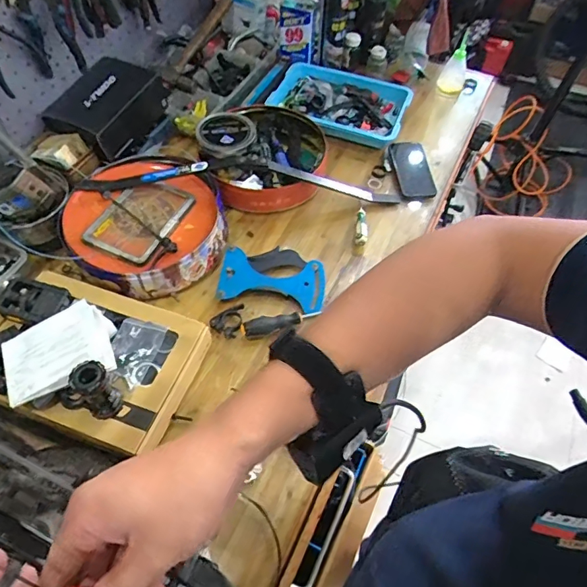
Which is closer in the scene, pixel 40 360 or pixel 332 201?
pixel 40 360

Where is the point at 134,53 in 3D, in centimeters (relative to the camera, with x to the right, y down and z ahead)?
(-36.5, -55.2, 106.8)

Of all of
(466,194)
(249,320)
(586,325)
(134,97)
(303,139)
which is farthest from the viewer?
(466,194)

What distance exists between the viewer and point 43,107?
914mm

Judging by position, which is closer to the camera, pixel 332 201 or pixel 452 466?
pixel 452 466

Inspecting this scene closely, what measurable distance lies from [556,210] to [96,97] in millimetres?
2311

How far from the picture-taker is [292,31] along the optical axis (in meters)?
1.17

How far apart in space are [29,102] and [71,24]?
165mm

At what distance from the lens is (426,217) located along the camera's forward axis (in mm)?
1031

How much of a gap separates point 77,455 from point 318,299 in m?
0.46

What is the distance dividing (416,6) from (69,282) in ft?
3.46

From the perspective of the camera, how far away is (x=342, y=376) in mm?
293

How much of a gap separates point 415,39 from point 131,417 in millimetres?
1208

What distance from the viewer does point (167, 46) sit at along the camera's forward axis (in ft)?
3.81

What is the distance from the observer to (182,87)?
1063 mm

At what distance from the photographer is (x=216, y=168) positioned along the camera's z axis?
3.180 ft

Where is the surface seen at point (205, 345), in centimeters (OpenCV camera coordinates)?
(-14.4, 8.5, 76.0)

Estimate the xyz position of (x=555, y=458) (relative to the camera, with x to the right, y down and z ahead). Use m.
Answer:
(0.860, 0.542, 1.521)

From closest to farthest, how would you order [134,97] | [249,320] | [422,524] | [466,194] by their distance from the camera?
[422,524]
[249,320]
[134,97]
[466,194]

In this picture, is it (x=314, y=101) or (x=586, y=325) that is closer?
(x=586, y=325)

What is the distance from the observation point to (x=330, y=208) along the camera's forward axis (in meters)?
0.98

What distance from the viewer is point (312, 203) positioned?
975 millimetres

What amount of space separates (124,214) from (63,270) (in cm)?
16.6
